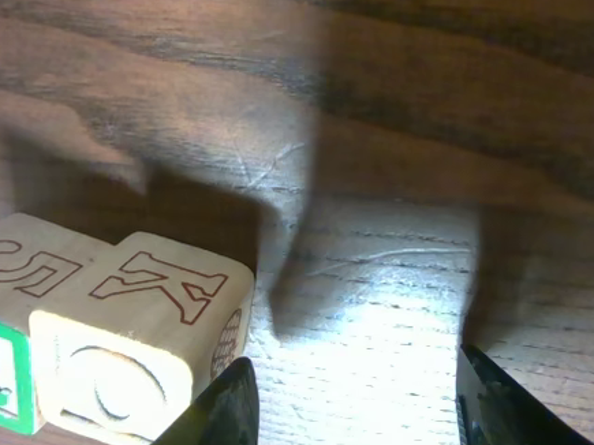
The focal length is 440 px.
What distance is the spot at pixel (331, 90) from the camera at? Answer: I'd estimate 79 mm.
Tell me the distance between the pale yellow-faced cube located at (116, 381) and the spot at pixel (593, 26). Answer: Straight line: 97 mm.
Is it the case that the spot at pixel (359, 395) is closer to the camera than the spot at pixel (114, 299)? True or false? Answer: false
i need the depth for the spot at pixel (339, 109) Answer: Somewhere near 80 mm.
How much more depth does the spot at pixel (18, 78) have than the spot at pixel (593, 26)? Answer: That's about 32 mm.
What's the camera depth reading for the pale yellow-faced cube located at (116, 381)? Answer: About 80 mm.
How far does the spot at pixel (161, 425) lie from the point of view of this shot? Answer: Estimated at 82 mm.
